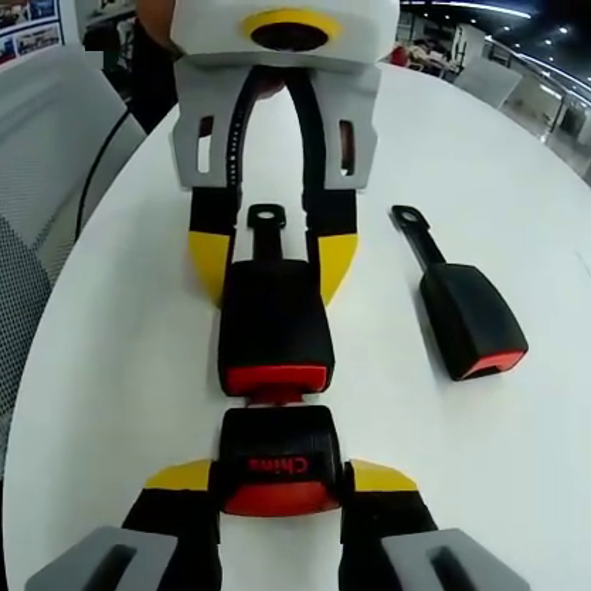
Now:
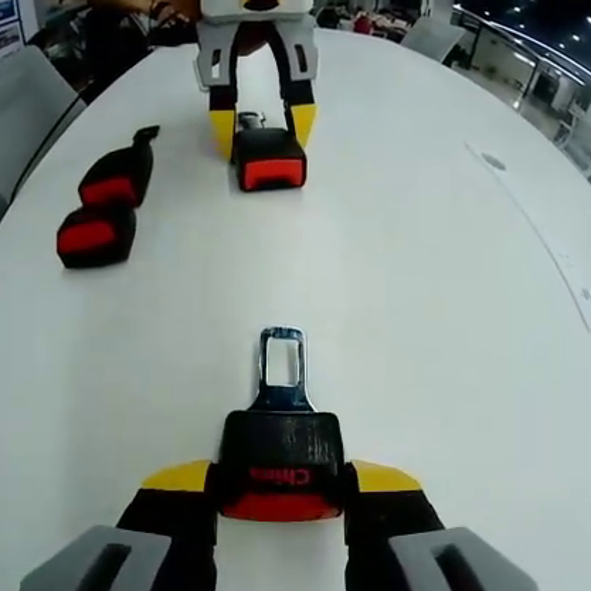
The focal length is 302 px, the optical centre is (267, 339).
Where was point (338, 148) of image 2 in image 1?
[507, 275]
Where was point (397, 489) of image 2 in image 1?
on the gripper
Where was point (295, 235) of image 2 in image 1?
[510, 445]
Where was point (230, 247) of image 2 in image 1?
[458, 473]
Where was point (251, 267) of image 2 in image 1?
[479, 500]
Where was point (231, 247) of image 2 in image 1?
[460, 473]
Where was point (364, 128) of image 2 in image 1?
[511, 233]
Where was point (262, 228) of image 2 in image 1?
[484, 438]
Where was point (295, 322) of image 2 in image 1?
[506, 555]
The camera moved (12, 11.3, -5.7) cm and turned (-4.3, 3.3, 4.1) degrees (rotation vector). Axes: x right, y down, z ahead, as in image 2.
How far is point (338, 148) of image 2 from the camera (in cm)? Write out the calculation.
Same point in image 1: (507, 275)
Lens distortion: too large to triangulate
Depth ≈ 26.2 cm
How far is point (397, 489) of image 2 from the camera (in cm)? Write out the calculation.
Same point in image 1: it moves with the camera, so can't triangulate
Depth ≈ 8.2 cm
